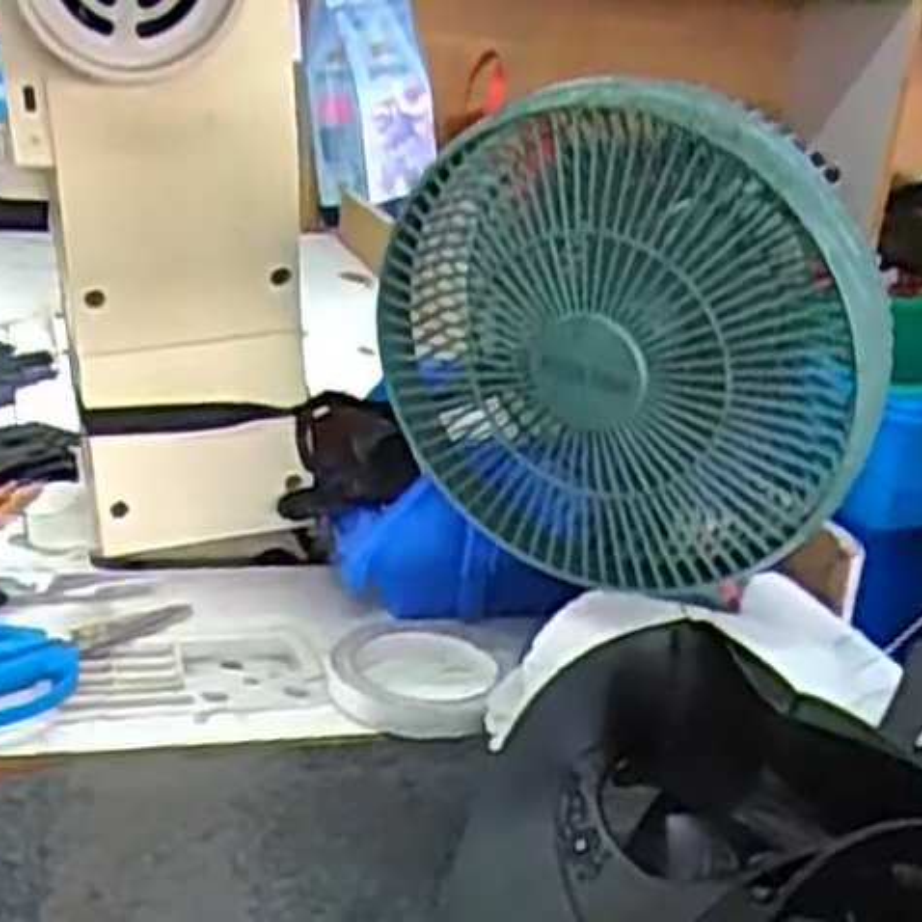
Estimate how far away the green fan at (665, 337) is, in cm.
71.3
